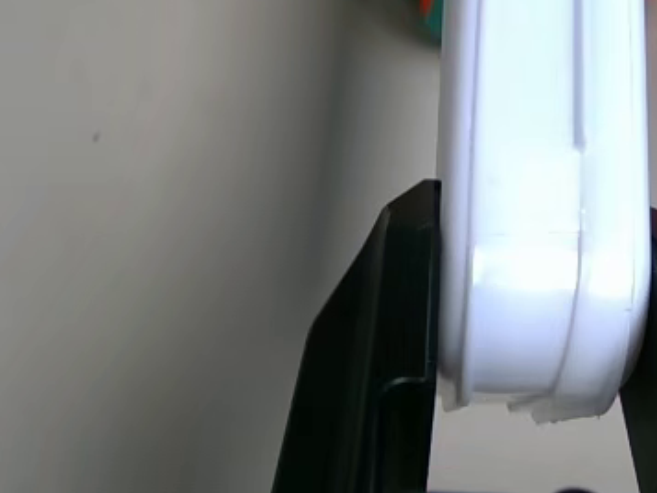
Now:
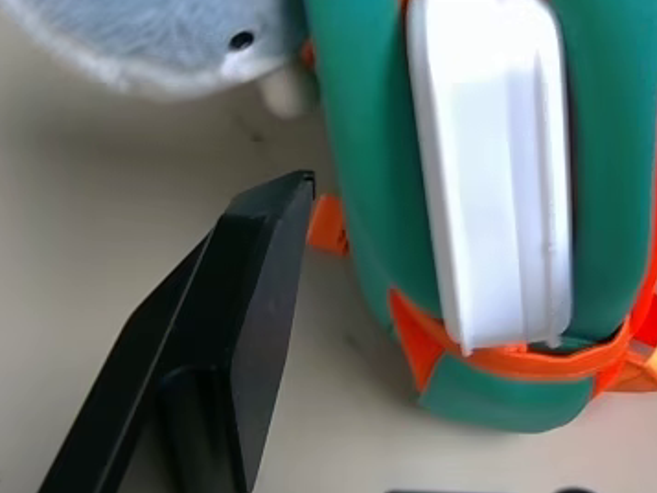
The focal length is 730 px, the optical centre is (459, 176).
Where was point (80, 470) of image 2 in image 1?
on the gripper
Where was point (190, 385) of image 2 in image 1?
on the gripper
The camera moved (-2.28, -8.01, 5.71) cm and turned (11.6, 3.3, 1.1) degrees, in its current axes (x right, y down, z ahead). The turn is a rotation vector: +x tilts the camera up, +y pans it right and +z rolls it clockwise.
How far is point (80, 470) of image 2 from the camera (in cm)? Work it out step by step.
In image 1: it moves with the camera, so can't triangulate
Estimated depth ≈ 6.6 cm
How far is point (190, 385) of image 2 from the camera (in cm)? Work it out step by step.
In image 1: it moves with the camera, so can't triangulate
Estimated depth ≈ 7.9 cm
